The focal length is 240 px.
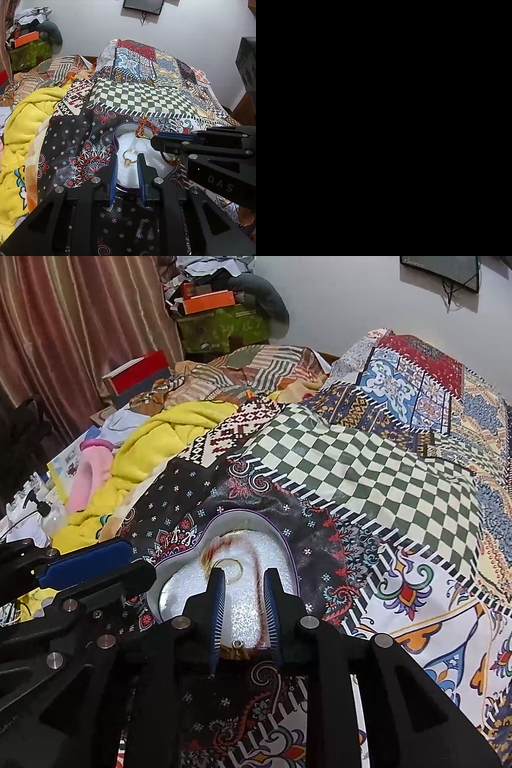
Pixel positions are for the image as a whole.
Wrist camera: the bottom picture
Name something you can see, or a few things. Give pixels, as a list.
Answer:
- blurred reddish-brown strand (258, 591)
- gold hoop (233, 567)

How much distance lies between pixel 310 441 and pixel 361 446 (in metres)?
0.056

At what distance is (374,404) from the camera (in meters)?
0.368

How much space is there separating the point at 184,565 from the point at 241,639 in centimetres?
6.4

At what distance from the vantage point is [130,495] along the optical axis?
0.279 meters

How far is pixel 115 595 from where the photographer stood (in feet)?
0.295

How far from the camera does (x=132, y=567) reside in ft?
0.337

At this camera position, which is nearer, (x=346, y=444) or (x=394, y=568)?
(x=394, y=568)

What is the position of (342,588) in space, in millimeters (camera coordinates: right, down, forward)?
(64, 56, 166)

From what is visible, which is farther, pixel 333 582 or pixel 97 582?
pixel 333 582

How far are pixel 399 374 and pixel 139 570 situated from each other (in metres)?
0.552

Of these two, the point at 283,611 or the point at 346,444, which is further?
the point at 346,444

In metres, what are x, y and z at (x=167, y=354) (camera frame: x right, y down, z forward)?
(-0.581, -1.071, 1.320)

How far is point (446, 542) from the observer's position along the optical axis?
0.153 meters

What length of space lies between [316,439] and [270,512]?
9.5 centimetres

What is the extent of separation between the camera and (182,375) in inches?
28.88

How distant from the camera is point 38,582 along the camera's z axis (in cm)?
8.2

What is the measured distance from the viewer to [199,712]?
0.114 m
